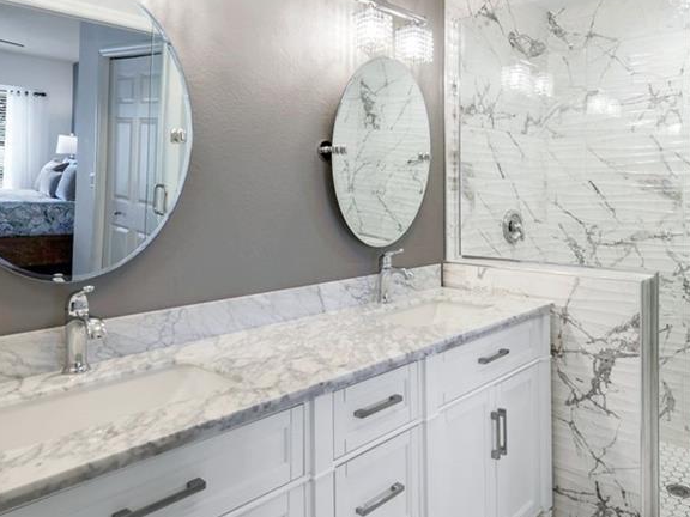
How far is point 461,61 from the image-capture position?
2410mm

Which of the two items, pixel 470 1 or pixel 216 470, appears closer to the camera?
pixel 216 470

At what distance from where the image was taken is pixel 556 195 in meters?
2.41

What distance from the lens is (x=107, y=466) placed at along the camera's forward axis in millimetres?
966

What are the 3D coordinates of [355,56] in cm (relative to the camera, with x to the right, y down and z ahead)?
(4, -76, 202)

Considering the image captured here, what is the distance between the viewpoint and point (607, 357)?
1876 millimetres

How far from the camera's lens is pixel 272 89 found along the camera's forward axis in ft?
5.87

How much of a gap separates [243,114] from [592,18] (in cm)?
161

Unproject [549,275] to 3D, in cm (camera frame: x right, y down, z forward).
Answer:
(80, 7, 204)

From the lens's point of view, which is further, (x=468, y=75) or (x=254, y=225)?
(x=468, y=75)

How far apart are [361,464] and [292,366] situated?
0.28 m

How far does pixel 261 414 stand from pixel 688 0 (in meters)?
2.09

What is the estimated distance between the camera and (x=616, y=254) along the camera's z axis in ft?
6.89

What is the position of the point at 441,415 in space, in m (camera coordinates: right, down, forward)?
(0.28, 0.45, 1.59)

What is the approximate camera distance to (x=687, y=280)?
1981 mm

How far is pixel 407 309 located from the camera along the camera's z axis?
211 centimetres

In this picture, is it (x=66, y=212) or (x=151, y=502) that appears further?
(x=66, y=212)

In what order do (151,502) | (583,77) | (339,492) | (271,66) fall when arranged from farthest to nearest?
(583,77) → (271,66) → (339,492) → (151,502)

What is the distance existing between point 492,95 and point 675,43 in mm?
834

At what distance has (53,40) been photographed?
1399mm

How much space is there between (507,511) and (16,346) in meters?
1.50

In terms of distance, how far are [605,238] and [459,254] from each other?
0.65 metres

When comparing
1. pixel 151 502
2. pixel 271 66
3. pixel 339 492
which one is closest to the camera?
pixel 151 502
